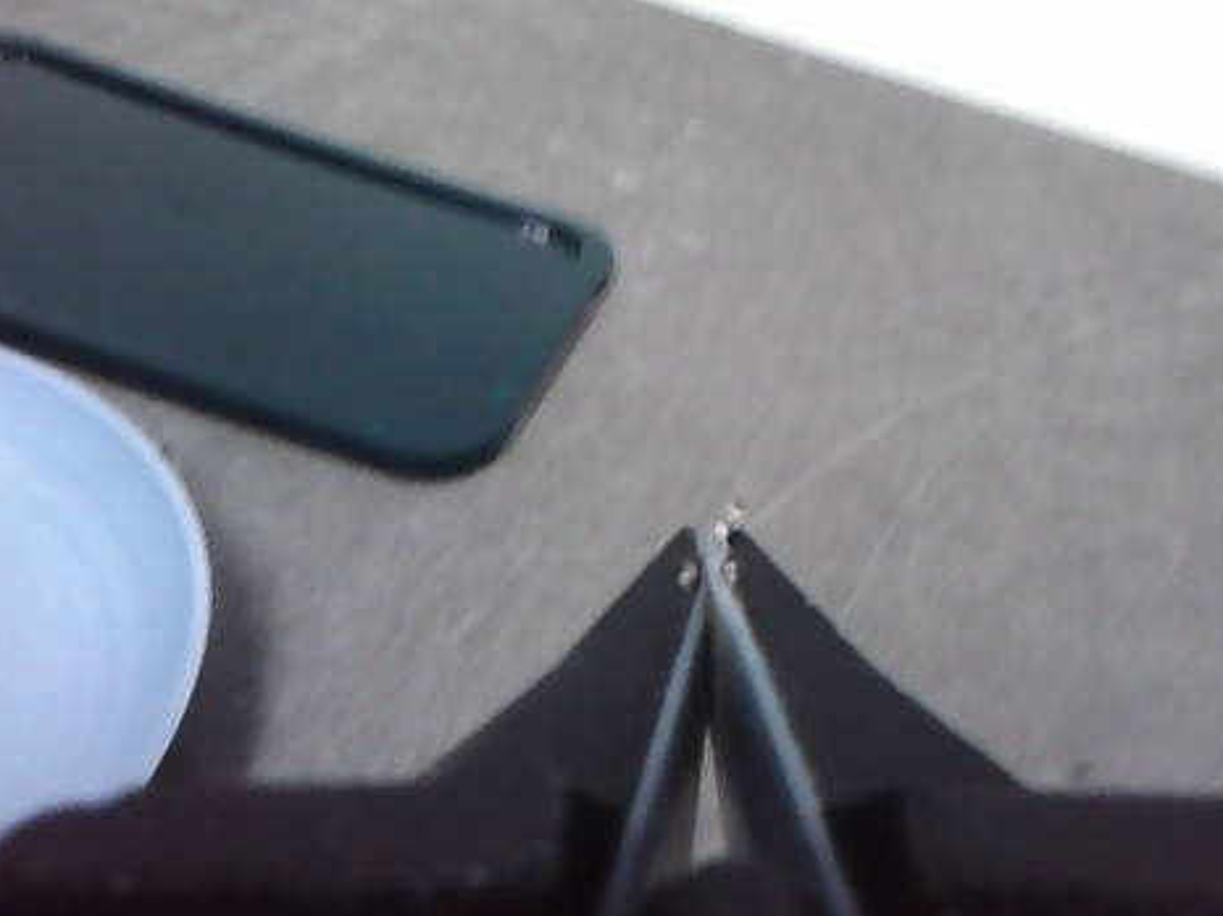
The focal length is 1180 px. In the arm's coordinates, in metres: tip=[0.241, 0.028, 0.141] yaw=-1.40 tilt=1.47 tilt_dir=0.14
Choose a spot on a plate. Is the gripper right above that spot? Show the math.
Plate: pixel (24, 538)
Where the gripper would land: below the image
Error right in the image ≈ -0.124 m
Error up in the image ≈ 0.125 m
Image right, in the arm's axes = (cos(yaw), sin(yaw)) = (cos(-1.40), sin(-1.40)) = (0.170, -0.985)
Image up, in the arm's axes = (-sin(yaw), cos(yaw)) = (0.985, 0.170)
Move = error right × image right + error up × image up = -0.124 × (0.170, -0.985) + 0.125 × (0.985, 0.170) = (0.102, 0.143) m
Goal = tip + move = (0.241, 0.028) + (0.102, 0.143) = (0.343, 0.171) m
Length of the move = √(0.102² + 0.143²) = 0.176 m
Lined up (within 0.02 m)? 0.176 ≥ 0.02, so no
